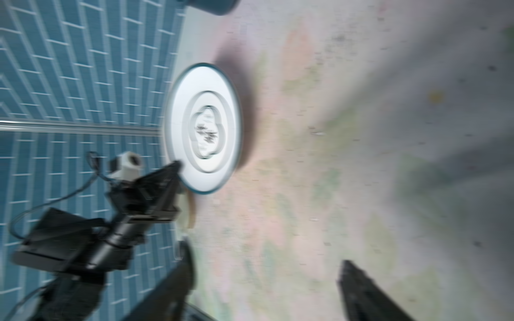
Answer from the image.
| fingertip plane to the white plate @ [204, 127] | 0.21 m |
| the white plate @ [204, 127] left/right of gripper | left |
